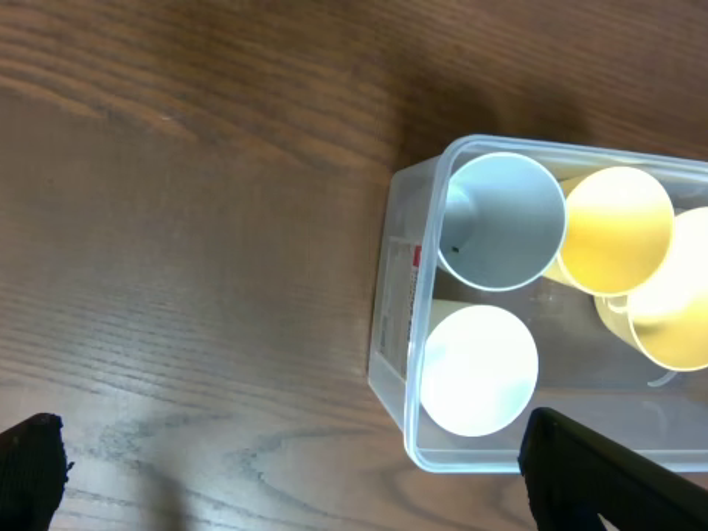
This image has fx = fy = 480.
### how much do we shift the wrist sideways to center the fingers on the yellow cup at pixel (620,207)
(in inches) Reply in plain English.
Compared with the fingertips, the yellow cup at pixel (620,207) sits off to the side by 8.2 in right.

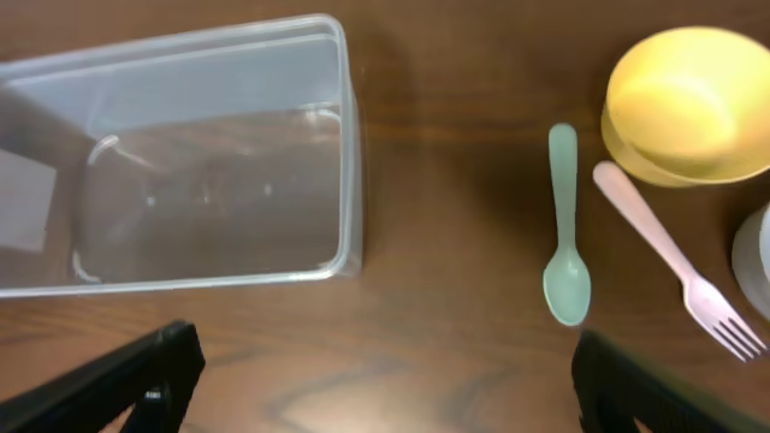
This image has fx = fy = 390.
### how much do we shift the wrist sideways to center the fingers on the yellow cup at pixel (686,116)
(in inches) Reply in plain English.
Compared with the fingertips, the yellow cup at pixel (686,116) sits off to the side by 9.5 in right.

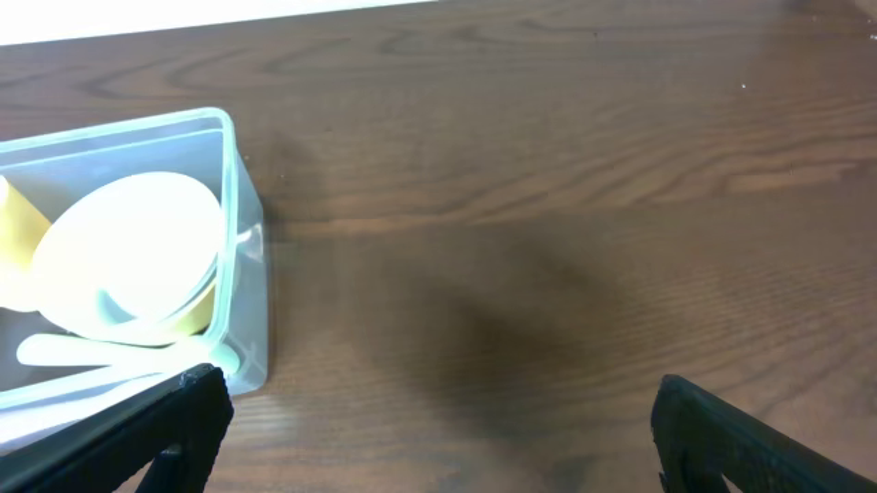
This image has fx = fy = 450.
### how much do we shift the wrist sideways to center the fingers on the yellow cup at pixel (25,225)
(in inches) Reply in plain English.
Compared with the fingertips, the yellow cup at pixel (25,225) sits off to the side by 10.7 in left.

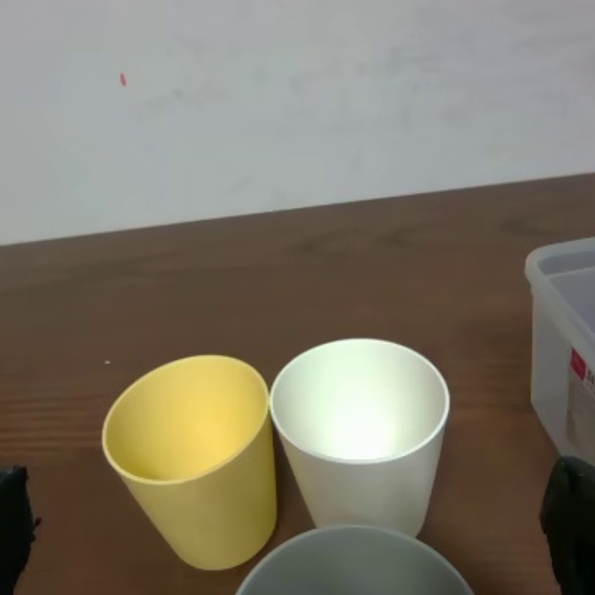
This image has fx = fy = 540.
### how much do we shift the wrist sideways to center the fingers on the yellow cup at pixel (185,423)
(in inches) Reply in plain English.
Compared with the fingertips, the yellow cup at pixel (185,423) sits off to the side by 1.8 in left.

